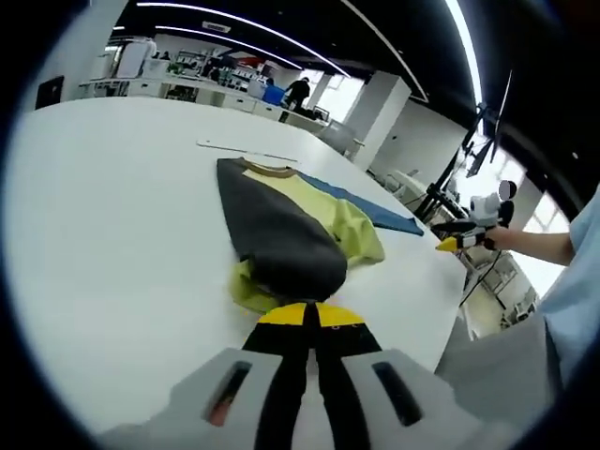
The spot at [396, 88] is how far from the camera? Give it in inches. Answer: About 131.6 inches from the camera.
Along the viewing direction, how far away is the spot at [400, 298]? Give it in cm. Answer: Around 26.8 centimeters.
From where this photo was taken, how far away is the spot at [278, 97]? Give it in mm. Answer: About 2232 millimeters from the camera.
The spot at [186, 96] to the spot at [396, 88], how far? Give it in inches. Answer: 183.9 inches
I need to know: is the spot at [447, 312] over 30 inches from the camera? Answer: No.
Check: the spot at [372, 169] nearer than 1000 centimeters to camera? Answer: Yes.
